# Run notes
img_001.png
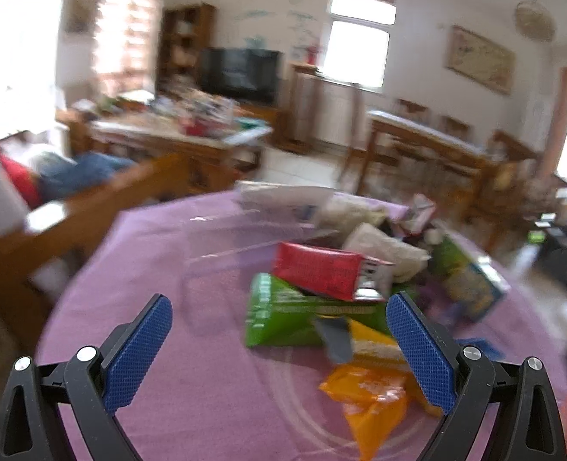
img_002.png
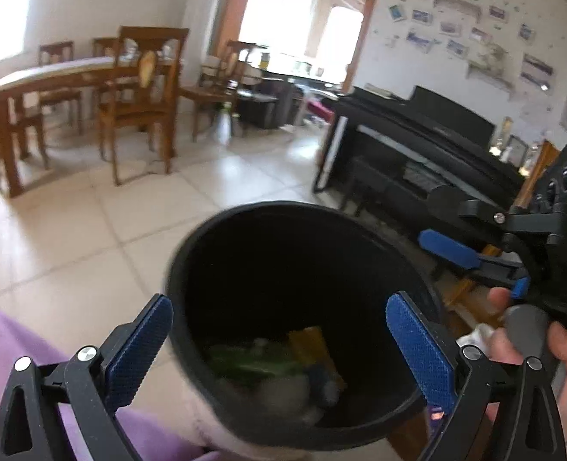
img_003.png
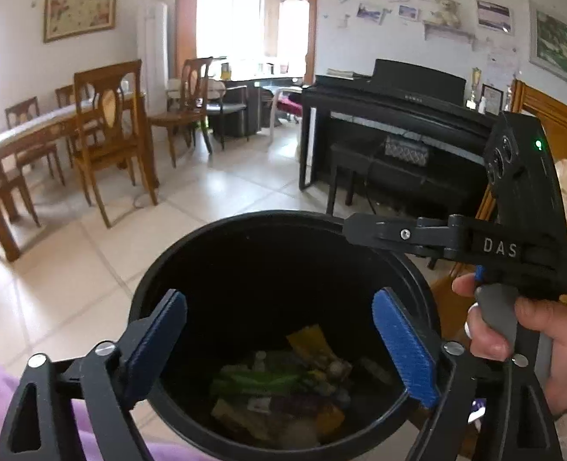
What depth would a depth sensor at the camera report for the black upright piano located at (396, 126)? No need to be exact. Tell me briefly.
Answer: Around 1.4 m.
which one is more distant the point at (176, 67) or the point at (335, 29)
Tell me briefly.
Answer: The point at (176, 67), by depth.
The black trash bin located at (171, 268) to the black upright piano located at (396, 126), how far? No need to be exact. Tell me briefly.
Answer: Looks like 1.5 m.
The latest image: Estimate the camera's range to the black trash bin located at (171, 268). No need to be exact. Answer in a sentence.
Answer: It's 0.3 m away.
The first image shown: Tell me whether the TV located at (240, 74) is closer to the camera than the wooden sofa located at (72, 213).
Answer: no
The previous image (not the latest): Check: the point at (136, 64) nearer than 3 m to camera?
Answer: yes
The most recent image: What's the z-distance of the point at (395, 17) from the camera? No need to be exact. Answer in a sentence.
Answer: The camera is 1.4 m from the point at (395, 17).
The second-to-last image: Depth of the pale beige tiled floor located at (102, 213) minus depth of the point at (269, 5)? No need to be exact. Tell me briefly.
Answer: Something like -1.7 m.
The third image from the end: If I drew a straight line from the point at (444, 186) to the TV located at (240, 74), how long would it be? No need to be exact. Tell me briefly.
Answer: Looks like 3.2 m.
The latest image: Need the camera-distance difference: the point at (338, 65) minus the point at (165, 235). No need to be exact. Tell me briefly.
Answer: 0.3 m.
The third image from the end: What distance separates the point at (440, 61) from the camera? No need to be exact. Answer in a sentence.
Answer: The camera is 2.6 m from the point at (440, 61).
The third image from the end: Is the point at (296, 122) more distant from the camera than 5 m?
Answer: no
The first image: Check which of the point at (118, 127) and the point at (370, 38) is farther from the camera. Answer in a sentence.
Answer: I think the point at (370, 38).
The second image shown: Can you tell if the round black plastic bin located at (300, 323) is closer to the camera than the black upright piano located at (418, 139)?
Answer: yes
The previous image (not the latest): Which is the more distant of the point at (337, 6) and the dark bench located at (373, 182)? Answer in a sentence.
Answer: The farther one is the point at (337, 6).
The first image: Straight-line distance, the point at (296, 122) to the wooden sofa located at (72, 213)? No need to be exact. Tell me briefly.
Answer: Somewhere around 3.3 m.
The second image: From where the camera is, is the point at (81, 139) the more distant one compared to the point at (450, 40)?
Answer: yes
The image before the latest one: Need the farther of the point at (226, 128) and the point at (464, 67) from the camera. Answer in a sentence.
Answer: That's the point at (226, 128).
